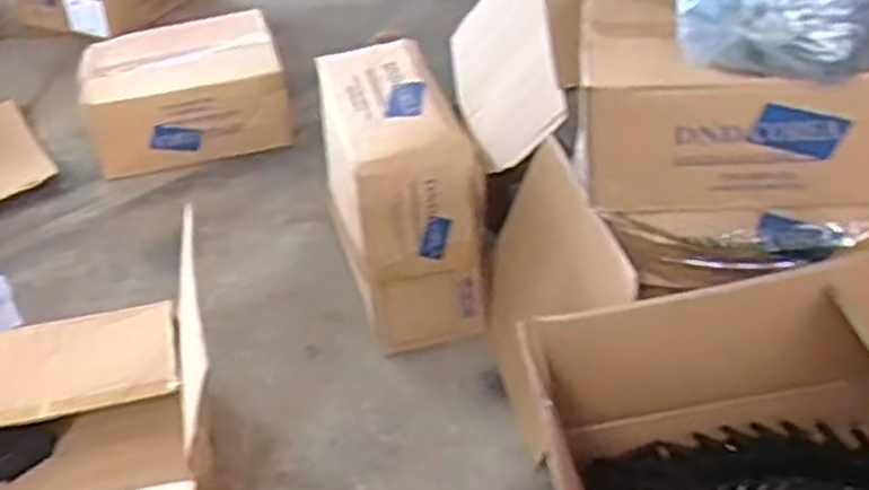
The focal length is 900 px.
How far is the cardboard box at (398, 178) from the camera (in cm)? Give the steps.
Edges: (379, 43), (439, 343)
True span ≈ 39.8 cm
Span in the image = sqrt((439 - 379)^2 + (343 - 43)^2) = 306 px
Distance = focal length * true span / span in the image = 900 * 39.8 / 306 = 117.1 cm
